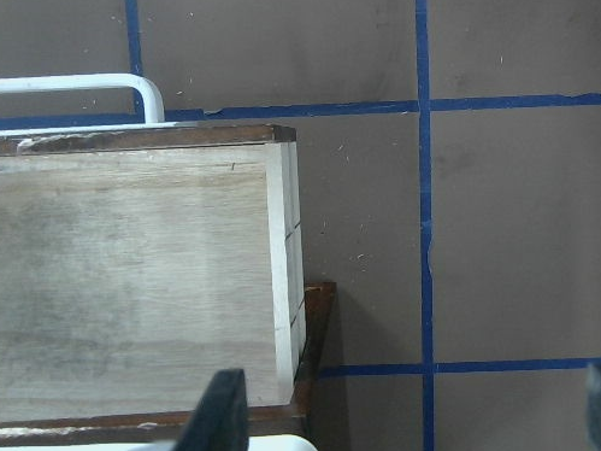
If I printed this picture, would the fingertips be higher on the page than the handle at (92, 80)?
No.
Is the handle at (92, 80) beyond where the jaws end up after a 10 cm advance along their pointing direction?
Yes.
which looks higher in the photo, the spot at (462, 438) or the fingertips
The fingertips are higher in the photo.
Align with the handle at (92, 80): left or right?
Left, that's it.
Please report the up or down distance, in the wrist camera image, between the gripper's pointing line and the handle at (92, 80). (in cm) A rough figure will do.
It's 10 cm up.
